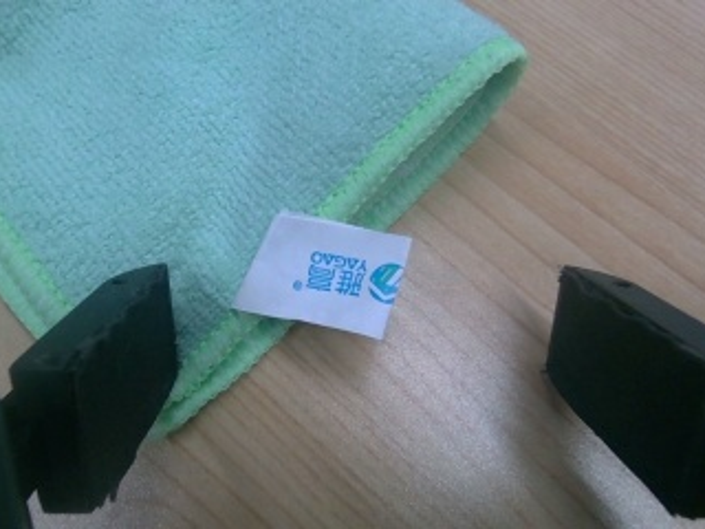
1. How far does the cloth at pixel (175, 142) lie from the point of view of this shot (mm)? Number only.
99
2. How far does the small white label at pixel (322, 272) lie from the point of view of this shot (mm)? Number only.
94
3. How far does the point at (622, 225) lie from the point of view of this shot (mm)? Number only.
120
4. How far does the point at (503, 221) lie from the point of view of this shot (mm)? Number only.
120
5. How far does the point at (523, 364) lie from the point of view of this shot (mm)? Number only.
105
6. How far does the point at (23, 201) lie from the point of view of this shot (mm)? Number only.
108
